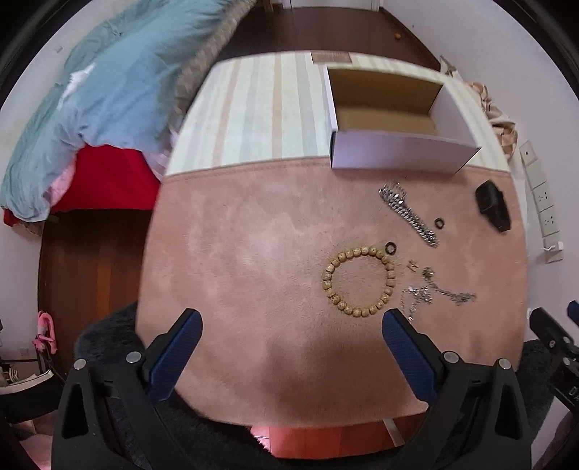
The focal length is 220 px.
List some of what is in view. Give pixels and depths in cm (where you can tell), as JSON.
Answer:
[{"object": "wooden bead bracelet", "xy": [358, 282]}, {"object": "silver link chain", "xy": [409, 213]}, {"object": "thin silver necklace", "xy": [434, 289]}, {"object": "black wristband", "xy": [493, 210]}, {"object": "blue duvet", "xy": [108, 83]}, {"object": "open white cardboard box", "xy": [402, 154], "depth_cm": 21.0}]

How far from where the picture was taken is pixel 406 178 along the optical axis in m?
0.24

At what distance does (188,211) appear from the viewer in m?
0.26

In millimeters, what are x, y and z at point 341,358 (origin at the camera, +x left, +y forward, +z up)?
(-52, 206, -118)

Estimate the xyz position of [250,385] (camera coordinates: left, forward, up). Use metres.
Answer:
(0.045, 0.207, -0.155)

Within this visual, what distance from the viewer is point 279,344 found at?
215 millimetres

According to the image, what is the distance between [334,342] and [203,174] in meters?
0.26

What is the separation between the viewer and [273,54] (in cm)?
32.1

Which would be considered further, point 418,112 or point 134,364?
point 418,112

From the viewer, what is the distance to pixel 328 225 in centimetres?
23.7

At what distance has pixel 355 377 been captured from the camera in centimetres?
19.9

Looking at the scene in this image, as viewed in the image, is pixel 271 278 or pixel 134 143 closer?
pixel 271 278

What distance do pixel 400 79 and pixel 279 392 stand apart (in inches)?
16.31

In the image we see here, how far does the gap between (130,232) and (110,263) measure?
18.8cm

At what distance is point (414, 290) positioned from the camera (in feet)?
0.69

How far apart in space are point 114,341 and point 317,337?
0.26 meters

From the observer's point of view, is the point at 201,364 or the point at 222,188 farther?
the point at 222,188

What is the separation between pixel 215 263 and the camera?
241 millimetres
